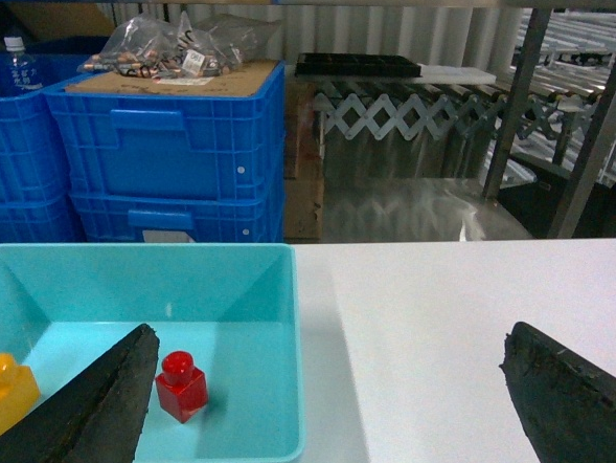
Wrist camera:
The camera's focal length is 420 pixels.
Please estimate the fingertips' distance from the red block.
0.286 m.

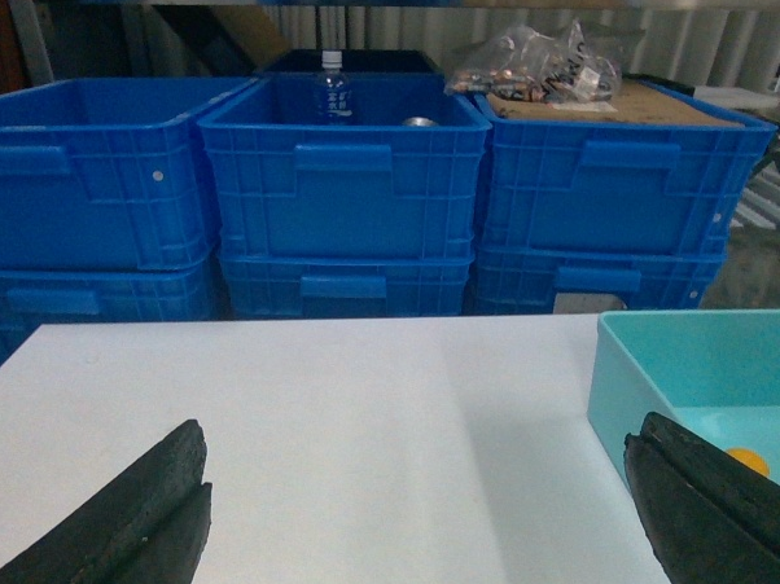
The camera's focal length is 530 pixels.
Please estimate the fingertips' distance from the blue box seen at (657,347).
0.409 m.

